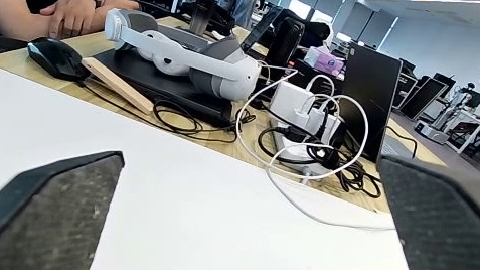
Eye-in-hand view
Because of the mouse at column 56, row 56, which side of the frame is the risky lane, right or left?
Left

Would a hand coming straight in from the right edge of the frame pass the mouse at column 56, row 56's horizontal position before reaching the headset at column 219, row 70's?
No

